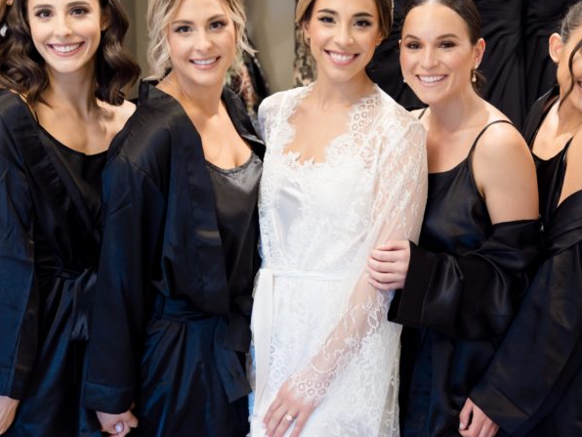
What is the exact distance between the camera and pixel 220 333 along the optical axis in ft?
6.63

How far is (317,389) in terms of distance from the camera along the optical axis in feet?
6.25

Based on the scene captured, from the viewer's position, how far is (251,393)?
203 centimetres

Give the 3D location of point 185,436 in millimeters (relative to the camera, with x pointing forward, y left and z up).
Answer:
(2033, 222, -456)

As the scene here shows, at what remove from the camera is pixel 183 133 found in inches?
76.8

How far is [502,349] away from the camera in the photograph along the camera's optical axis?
6.46ft

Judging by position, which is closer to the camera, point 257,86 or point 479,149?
point 479,149

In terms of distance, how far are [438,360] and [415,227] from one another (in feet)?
1.00

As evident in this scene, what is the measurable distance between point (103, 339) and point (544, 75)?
1713 millimetres

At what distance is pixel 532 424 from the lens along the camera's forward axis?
78.2 inches

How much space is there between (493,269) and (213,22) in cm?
77

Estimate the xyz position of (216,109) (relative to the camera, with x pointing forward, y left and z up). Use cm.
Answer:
(208, 16, 24)

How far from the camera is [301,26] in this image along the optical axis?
203 centimetres

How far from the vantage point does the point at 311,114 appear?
6.55 feet

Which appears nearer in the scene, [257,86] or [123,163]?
[123,163]

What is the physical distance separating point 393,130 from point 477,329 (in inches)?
17.6

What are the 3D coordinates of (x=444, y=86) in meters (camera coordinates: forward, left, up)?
(1.93, -0.31, 0.27)

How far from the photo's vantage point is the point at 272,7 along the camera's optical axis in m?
3.37

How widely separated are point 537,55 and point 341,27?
1.31m

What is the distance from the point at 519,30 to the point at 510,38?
44 mm
